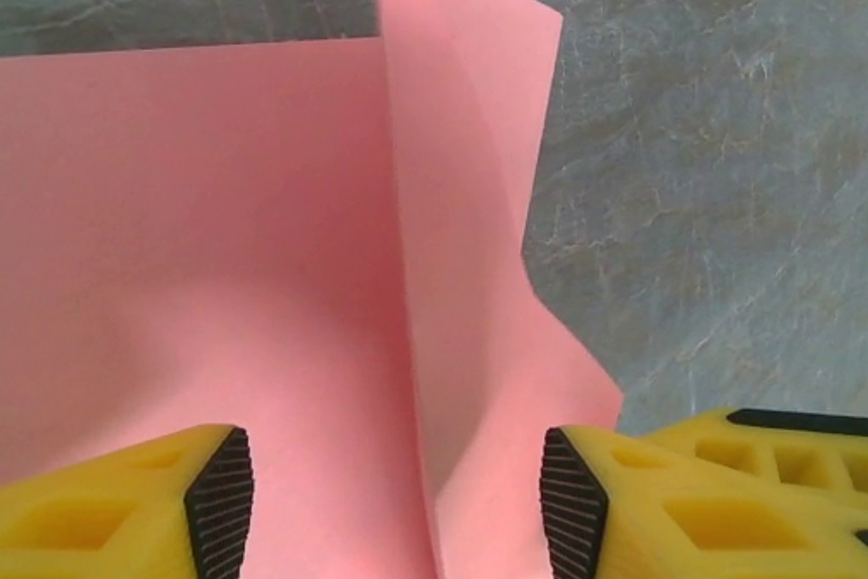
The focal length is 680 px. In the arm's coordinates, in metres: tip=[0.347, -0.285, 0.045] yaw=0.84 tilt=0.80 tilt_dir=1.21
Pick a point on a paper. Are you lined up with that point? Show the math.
Paper: at (127, 247)
Spot straight below the gripper: (271, 383)
Error right in the image ≈ -0.021 m
Error up in the image ≈ 0.028 m
Image right, in the arm's axes = (cos(yaw), sin(yaw)) = (cos(0.84), sin(0.84)) = (0.667, 0.745)
Image up, in the arm's axes = (-sin(yaw), cos(yaw)) = (-0.745, 0.667)
Move = error right × image right + error up × image up = -0.021 × (0.667, 0.745) + 0.028 × (-0.745, 0.667) = (-0.035, 0.003) m
Goal = tip + move = (0.347, -0.285) + (-0.035, 0.003) = (0.312, -0.282) m
Distance to move = √((-0.035)² + 0.003²) = 0.035 m
Lined up (within 0.02 m)? 0.035 ≥ 0.02, so no
